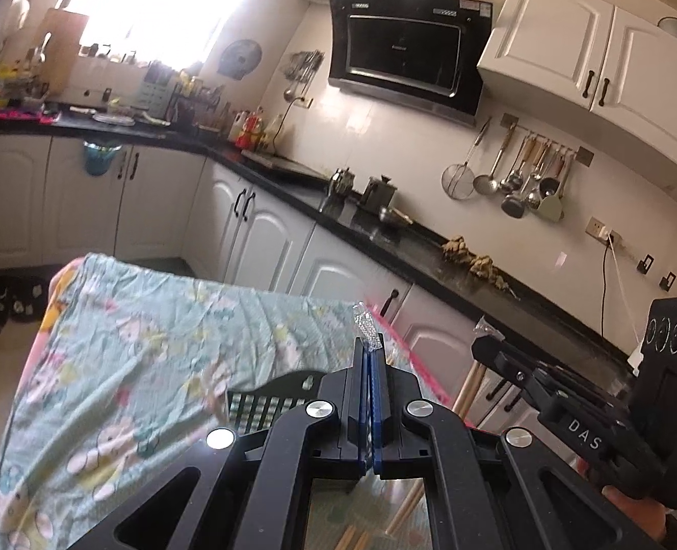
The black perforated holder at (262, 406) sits 319 millimeters from the camera.
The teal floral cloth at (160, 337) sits 462 millimeters from the camera.
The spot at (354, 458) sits 67 millimeters from the camera.
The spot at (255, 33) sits 1609 millimeters from the camera.
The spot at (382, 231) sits 1083 millimeters from the camera.
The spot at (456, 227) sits 1299 millimeters from the camera.
